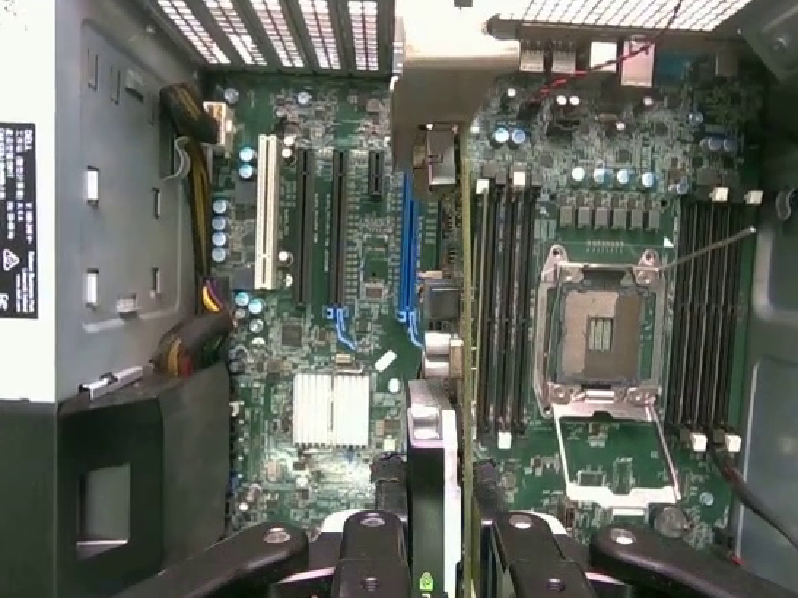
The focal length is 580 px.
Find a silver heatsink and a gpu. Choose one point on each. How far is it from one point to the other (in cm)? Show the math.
Silver heatsink: at (331, 409), depth ≈ 33.8 cm
Gpu: at (432, 460), depth ≈ 13.1 cm
Gap in the image plane ≈ 5.4 cm
Depth gap = 33.8 − 13.1 = 20.7 cm
Total distance = √(gap in the image plane² + depth gap²) = √(5.4² + 20.7²) = 21.4 cm
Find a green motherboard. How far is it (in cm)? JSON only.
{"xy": [607, 197], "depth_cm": 33.7}
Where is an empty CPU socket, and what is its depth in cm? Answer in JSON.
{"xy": [600, 334], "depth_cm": 34.1}
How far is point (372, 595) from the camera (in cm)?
8.0
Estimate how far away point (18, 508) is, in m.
0.194
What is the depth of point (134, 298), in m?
0.254
